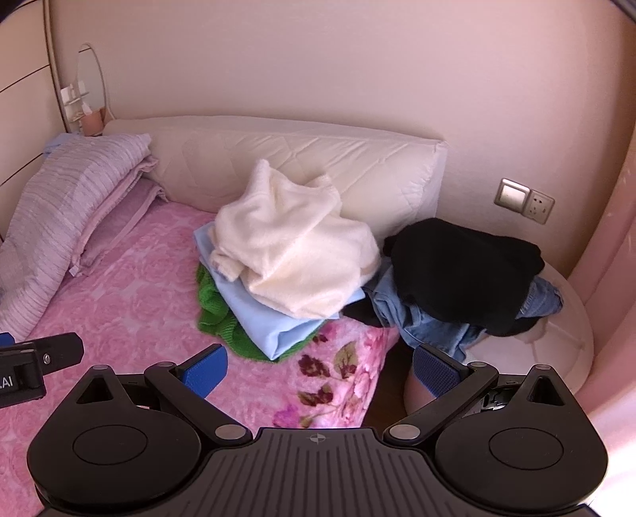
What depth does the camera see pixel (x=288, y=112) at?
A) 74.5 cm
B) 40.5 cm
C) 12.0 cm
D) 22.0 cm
A
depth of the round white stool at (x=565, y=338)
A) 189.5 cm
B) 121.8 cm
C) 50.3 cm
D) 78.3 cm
C
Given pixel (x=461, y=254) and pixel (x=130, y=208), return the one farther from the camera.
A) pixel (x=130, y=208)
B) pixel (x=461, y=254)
A
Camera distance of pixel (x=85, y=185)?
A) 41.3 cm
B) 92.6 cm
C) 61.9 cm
C
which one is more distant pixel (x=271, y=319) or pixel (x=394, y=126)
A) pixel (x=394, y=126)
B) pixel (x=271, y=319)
A
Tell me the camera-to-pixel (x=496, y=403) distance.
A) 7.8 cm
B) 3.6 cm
A
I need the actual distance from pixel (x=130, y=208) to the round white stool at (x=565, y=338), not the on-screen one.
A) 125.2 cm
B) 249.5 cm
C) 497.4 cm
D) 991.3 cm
A
